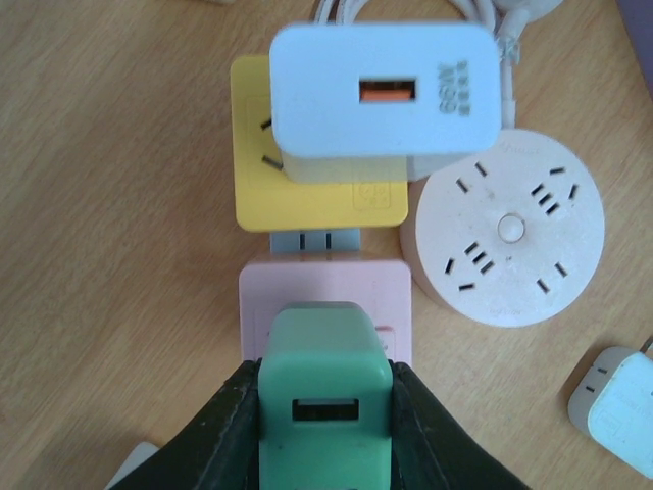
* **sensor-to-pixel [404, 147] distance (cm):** 8.6
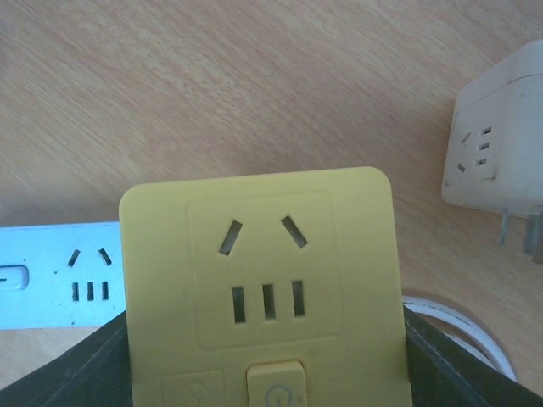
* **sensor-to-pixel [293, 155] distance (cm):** 16.9
